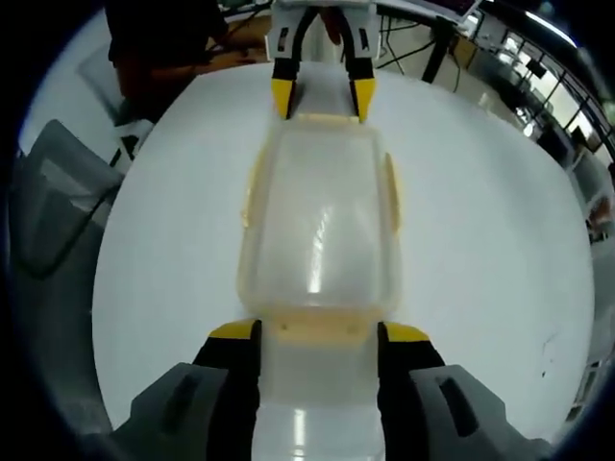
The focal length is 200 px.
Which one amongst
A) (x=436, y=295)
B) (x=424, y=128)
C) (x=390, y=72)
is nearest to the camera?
(x=436, y=295)

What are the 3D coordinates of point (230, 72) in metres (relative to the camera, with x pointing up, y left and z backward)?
(0.278, 0.148, -0.245)

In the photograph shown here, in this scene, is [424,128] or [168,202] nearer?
[168,202]

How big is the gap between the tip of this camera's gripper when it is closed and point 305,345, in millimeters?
27

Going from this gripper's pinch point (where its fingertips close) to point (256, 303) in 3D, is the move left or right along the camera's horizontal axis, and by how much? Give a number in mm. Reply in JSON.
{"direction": "left", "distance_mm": 51}

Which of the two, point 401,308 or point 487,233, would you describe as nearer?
point 401,308

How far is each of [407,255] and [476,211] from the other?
0.102 metres

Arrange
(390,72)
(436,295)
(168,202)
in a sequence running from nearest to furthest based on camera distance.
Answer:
(436,295)
(168,202)
(390,72)

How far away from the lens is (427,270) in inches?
5.43

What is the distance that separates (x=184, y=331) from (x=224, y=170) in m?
0.141

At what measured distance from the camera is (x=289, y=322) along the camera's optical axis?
12.2 centimetres

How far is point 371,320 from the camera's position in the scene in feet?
0.404

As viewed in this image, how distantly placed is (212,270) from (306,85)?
24.6 centimetres

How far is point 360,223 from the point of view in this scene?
0.148 m

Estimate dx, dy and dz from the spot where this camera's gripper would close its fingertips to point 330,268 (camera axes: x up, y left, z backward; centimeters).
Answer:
(3.2, 0.2, -0.7)

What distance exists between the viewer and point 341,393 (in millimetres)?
106

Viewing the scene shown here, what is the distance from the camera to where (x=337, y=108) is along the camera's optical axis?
200 millimetres

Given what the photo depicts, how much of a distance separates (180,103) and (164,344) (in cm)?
32.4

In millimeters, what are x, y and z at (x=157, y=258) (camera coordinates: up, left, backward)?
(-22, 136, -134)

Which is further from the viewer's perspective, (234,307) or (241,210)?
(241,210)

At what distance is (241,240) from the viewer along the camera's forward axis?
0.468 feet

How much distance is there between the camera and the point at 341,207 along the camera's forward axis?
0.499 ft

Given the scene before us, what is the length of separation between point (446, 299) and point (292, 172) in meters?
0.161

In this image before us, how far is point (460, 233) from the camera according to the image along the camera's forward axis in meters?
0.149

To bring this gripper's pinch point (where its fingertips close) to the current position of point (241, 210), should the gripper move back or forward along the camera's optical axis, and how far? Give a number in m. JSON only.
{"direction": "forward", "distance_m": 0.023}

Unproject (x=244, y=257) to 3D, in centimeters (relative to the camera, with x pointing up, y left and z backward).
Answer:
(-1.7, 5.0, -13.7)

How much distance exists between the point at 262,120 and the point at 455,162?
0.719 feet
